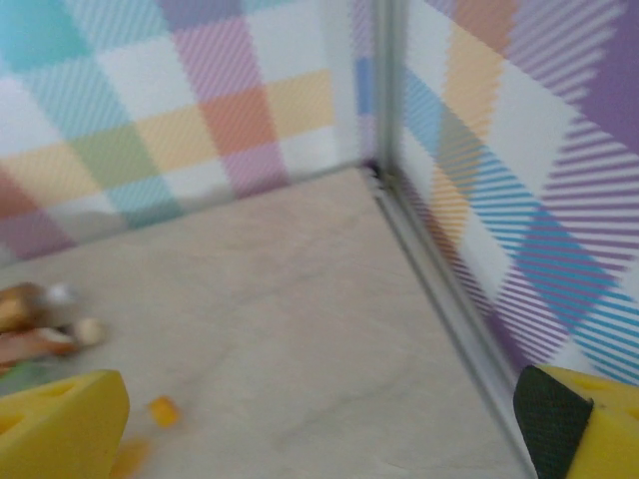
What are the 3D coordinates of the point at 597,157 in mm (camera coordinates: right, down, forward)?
(191, -56, 262)

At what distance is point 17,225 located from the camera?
563 mm

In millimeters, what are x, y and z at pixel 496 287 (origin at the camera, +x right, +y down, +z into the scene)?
(208, 54, 446)

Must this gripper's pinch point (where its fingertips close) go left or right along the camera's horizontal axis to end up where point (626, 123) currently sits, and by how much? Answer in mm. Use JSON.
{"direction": "right", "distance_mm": 187}

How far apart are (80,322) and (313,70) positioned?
1.426ft

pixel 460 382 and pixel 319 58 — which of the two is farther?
pixel 319 58

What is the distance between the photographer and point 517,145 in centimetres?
34.0

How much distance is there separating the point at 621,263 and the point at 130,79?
0.52 metres

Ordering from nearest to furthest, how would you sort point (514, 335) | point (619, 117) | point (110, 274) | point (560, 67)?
point (619, 117), point (560, 67), point (514, 335), point (110, 274)

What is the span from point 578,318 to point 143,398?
44.2cm

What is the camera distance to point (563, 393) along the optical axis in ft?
0.25

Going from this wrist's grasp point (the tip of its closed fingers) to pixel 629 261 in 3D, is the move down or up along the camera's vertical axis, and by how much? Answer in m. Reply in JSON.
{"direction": "up", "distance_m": 0.021}

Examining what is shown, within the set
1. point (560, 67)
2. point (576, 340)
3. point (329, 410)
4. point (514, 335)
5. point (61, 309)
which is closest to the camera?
point (560, 67)

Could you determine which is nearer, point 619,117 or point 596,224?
point 619,117

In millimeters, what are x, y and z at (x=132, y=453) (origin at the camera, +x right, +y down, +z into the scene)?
(-185, 216, 394)

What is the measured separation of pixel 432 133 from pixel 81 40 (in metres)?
0.42

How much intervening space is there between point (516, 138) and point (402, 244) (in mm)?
225

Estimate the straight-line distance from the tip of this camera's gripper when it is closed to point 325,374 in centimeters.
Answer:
35.3

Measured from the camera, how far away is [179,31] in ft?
1.45

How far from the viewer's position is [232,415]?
16.25 inches

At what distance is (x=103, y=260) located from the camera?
579 millimetres

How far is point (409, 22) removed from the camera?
461 millimetres

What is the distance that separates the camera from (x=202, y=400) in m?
0.43

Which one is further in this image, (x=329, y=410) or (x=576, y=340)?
(x=329, y=410)

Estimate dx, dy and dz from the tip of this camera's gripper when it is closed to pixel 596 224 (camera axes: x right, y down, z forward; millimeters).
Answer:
(201, -47, 186)

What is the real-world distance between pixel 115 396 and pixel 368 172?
57.8 centimetres

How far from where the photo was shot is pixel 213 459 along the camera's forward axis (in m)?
0.39
